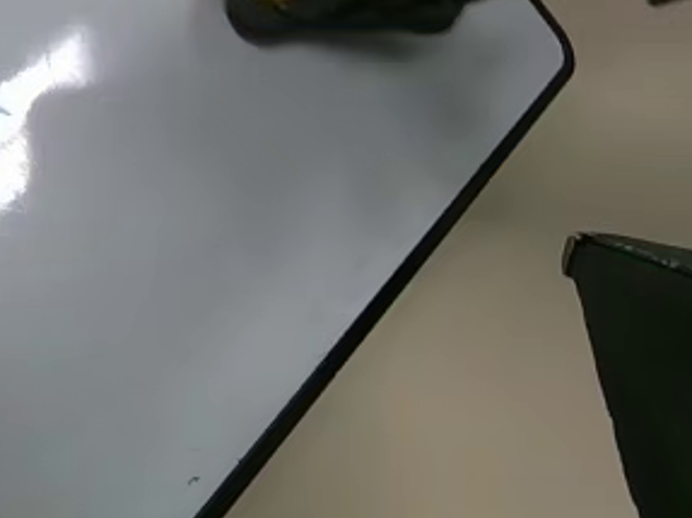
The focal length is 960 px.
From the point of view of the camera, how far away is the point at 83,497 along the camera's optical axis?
17.6 cm

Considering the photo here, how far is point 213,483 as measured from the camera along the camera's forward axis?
0.20 m

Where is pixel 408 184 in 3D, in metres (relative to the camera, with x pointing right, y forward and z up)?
(0.016, 0.257, 0.020)

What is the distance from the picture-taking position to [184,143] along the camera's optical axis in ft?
0.70

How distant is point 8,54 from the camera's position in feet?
0.63

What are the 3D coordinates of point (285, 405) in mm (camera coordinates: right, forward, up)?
(-14, 211, -32)

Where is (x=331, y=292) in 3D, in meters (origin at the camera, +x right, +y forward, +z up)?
(-0.004, 0.229, -0.008)

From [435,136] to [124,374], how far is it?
0.12m

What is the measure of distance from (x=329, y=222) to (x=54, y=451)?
0.297 ft

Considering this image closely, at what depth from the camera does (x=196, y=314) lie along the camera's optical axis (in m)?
0.20

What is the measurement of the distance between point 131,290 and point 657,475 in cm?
12.4

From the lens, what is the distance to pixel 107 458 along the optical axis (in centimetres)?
18.1

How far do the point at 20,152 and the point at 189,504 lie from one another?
0.08 metres

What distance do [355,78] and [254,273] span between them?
0.227 feet

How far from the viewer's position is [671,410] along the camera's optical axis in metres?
0.09

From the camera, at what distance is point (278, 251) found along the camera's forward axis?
22.3cm

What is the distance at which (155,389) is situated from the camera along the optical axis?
0.630 feet
